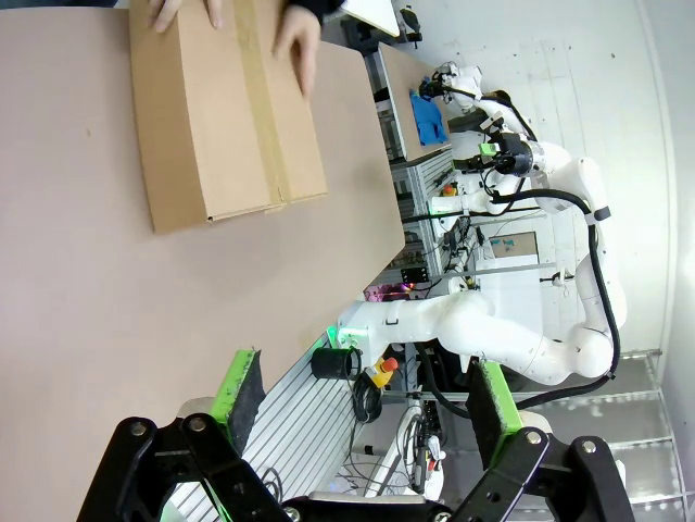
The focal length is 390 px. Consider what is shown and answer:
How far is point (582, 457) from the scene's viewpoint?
0.082 meters

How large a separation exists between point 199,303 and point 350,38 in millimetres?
3014

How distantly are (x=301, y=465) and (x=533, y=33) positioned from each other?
347.9 centimetres

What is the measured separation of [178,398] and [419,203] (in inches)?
66.18

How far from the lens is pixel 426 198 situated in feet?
6.401

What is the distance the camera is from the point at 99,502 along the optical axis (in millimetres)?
64

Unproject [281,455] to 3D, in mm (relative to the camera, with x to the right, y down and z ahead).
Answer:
(-150, 424, 813)

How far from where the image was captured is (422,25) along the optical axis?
301.3cm

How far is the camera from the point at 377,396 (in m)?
1.189

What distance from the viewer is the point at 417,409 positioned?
1234mm

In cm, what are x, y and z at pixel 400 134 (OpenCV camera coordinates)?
(24.1, -61.5, 174.6)

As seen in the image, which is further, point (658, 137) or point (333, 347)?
point (658, 137)

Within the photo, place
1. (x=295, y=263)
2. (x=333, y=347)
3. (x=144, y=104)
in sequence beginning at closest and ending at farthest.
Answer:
(x=144, y=104) → (x=295, y=263) → (x=333, y=347)

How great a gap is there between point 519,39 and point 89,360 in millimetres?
3572

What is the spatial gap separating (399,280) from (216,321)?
1.708 meters

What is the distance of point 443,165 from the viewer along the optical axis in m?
2.343

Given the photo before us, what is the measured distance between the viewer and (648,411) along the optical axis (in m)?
2.596

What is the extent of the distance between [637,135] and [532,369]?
3040 millimetres

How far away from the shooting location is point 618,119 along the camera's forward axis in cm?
262.4

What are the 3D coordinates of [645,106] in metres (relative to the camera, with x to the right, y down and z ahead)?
(2.545, -1.377, 2.473)

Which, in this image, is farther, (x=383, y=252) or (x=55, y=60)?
(x=383, y=252)

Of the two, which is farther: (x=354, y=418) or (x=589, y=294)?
(x=354, y=418)

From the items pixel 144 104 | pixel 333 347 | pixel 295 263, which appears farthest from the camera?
pixel 333 347
